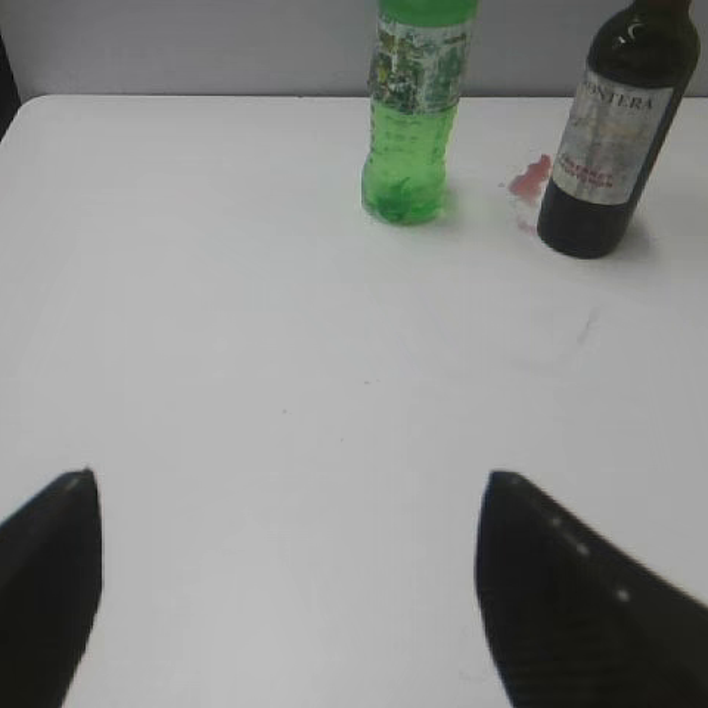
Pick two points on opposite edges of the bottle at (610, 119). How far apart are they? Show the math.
Real size ≈ 5.5 cm
Endpoints: (574, 104), (663, 142)
Size in pixels = √((663 - 574)² + (142 - 104)²) = 97 px
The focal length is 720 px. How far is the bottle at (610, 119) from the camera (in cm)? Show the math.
Depth = focal length · real size / size in pixels = 720 · 5.5 / 97 = 40.8 cm
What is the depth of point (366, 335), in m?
0.456
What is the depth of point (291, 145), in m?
0.606
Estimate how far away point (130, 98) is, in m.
0.665
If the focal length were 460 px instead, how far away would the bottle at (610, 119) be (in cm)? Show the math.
Depth = focal length · real size / size in pixels = 460 · 5.5 / 97 = 26.1 cm
